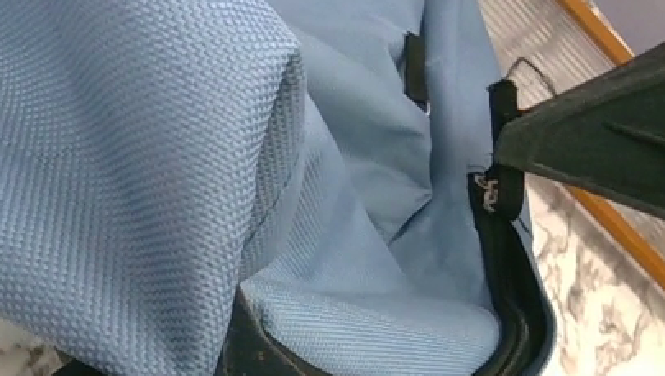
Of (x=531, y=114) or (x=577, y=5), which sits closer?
(x=531, y=114)

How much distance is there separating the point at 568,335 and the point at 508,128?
291mm

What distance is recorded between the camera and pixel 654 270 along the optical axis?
56.1 centimetres

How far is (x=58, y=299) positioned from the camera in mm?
95

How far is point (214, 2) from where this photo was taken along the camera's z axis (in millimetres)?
98

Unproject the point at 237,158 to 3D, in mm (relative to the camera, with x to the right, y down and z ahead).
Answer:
(-13, -4, 97)

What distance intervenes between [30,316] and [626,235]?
522 millimetres

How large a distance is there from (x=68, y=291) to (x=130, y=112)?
2.7 centimetres

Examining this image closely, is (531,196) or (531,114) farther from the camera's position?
(531,196)

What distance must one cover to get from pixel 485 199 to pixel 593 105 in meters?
0.051

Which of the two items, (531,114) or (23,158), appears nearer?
(23,158)

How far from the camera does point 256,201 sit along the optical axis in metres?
0.109

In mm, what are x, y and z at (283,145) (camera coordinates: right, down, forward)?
(-8, -7, 111)

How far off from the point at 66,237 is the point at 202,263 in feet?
0.069

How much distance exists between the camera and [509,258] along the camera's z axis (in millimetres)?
262

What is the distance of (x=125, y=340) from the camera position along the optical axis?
96 millimetres

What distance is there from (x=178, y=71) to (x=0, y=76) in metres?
0.032

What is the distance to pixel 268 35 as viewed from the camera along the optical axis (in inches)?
3.99

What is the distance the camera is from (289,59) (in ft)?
0.340

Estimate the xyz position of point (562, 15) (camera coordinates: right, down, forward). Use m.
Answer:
(0.191, -0.146, 0.638)

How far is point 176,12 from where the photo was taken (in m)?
0.096

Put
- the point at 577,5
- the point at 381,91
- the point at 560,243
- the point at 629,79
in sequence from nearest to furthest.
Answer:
the point at 629,79, the point at 381,91, the point at 560,243, the point at 577,5

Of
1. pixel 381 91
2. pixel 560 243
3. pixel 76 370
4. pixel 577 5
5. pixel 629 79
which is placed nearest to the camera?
pixel 76 370
